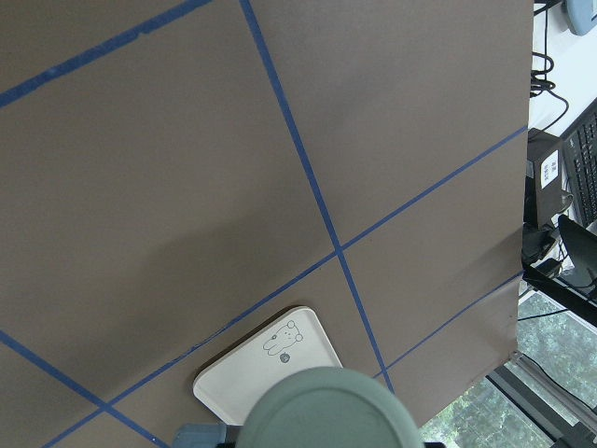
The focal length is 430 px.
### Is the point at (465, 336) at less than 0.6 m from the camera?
No.

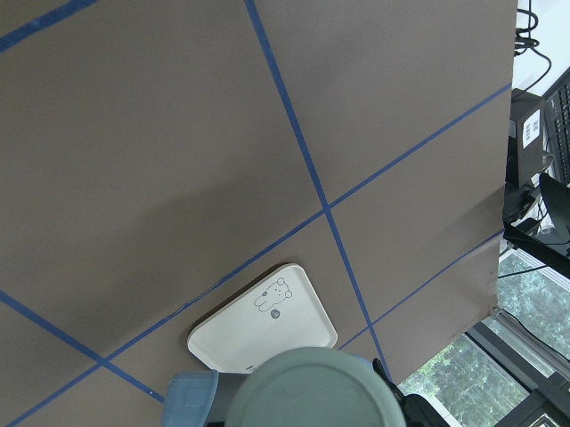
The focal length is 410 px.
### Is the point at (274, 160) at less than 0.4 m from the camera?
No.

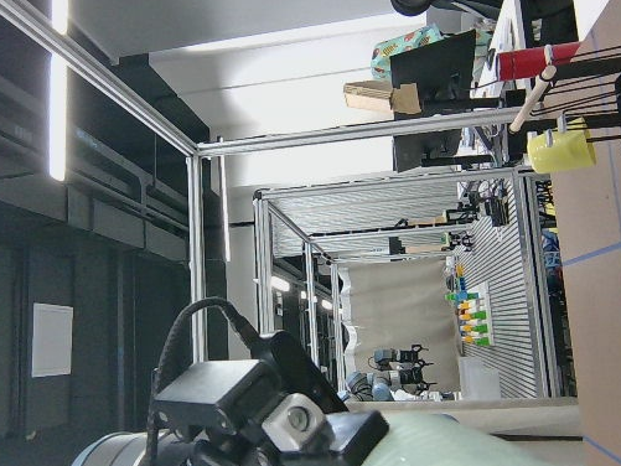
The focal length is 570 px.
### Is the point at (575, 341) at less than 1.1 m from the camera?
No.

